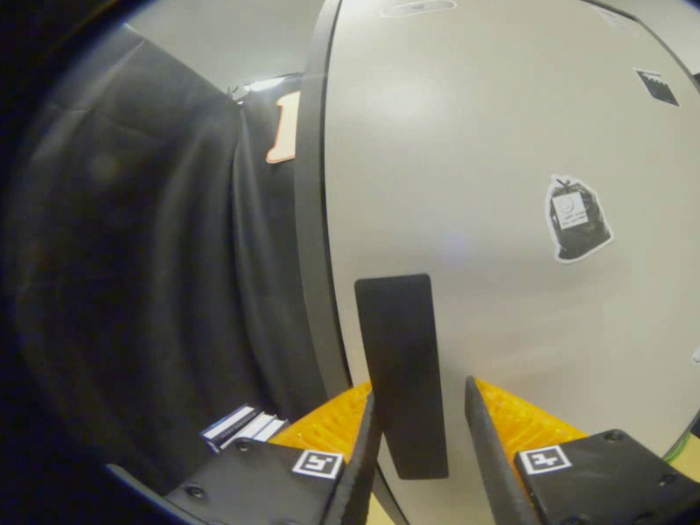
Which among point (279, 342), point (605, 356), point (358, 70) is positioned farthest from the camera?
point (279, 342)

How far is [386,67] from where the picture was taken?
0.426 ft

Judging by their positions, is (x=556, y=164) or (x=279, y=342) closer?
(x=556, y=164)

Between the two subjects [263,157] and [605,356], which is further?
[263,157]

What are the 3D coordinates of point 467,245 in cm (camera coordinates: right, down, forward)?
(5.3, -0.9, 12.2)

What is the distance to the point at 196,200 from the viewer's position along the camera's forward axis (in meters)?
0.733

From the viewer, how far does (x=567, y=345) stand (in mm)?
111

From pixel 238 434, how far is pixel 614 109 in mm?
640

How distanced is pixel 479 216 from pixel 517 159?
0.041 meters

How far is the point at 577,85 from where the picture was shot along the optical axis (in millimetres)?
99

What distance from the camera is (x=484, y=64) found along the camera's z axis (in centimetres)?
11.5

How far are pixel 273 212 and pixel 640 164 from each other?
2.628 feet

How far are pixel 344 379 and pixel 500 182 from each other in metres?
0.136

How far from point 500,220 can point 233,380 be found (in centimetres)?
85.3

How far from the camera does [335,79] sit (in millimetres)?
137

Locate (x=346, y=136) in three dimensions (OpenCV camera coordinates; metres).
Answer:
(-0.006, -0.075, 0.138)

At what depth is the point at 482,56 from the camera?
0.115 meters

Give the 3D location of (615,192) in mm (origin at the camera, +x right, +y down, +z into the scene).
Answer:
(137, -46, 99)

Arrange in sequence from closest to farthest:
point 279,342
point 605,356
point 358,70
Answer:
point 605,356, point 358,70, point 279,342

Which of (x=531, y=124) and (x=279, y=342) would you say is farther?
(x=279, y=342)

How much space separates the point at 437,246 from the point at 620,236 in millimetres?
104

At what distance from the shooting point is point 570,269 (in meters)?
0.110

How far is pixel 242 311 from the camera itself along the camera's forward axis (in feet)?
2.717
